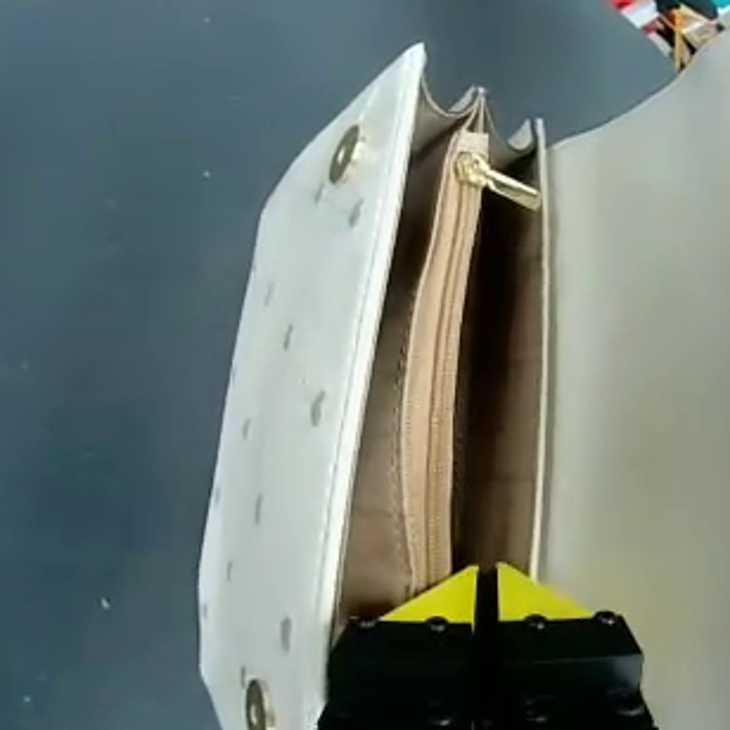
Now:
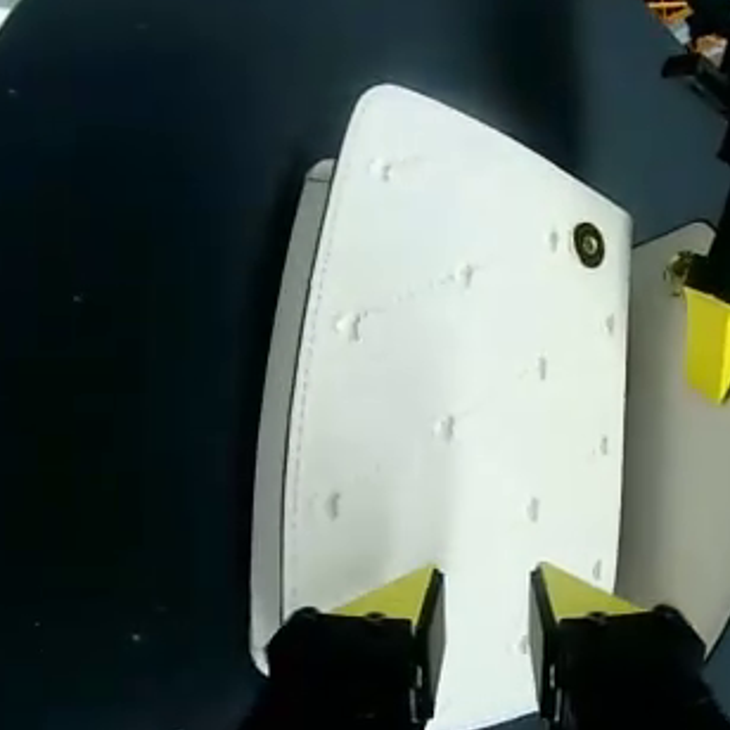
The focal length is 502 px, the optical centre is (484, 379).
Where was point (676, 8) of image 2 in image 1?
out of view
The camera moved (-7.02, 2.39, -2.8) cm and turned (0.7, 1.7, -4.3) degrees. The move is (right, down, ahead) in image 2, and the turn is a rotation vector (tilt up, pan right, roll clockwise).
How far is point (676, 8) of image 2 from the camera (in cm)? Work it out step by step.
In image 1: out of view, so can't triangulate
Estimated depth ≈ 202.4 cm
